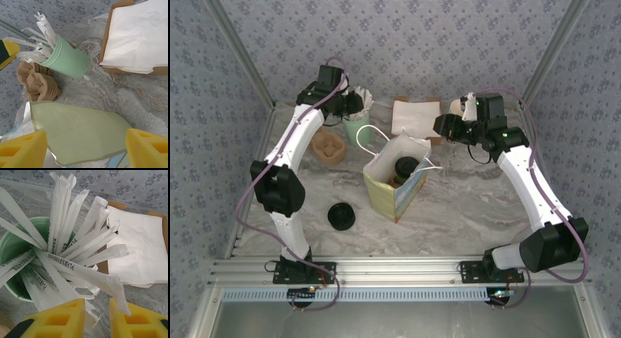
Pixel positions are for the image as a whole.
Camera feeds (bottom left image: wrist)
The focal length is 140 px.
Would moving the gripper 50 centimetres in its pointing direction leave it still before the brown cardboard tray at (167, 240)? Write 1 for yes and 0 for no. 0
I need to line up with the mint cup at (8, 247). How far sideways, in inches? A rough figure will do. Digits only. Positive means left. 4
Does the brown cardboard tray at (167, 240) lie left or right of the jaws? right
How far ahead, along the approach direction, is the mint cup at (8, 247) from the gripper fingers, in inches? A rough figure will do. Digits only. 3
